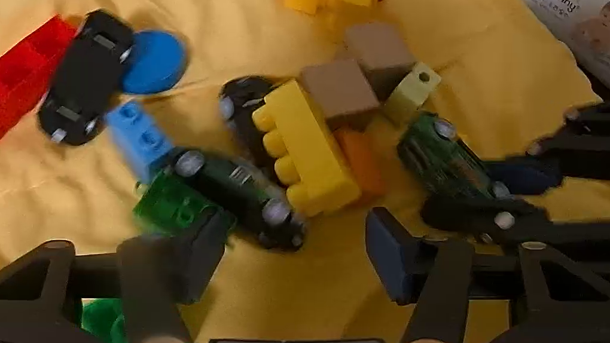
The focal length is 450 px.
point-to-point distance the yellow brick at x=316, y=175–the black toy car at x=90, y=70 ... 11.0 centimeters
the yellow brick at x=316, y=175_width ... 2.3 centimeters
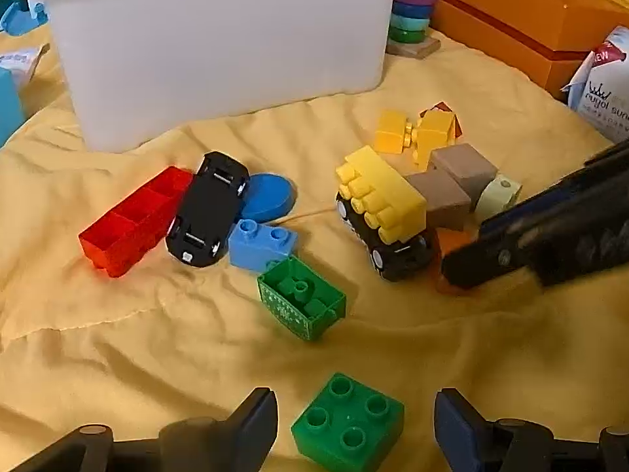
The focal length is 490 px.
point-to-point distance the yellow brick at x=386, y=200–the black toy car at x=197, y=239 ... 9.3 centimeters
